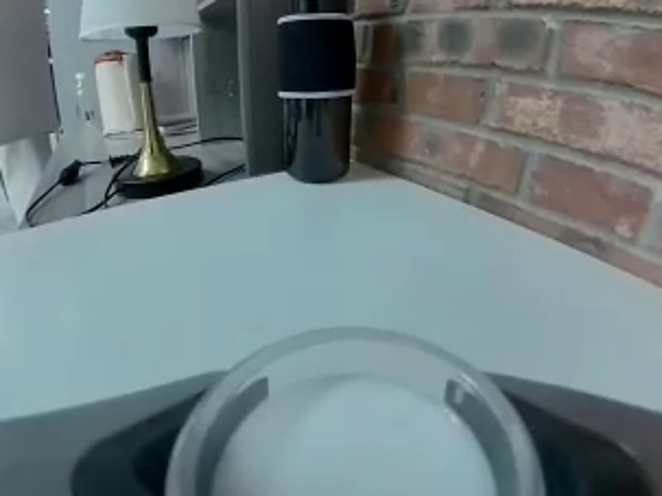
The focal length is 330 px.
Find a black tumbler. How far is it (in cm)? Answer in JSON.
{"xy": [317, 33], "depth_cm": 32.3}
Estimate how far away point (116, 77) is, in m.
0.761
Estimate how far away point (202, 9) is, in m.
0.509
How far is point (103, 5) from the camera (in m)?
0.291
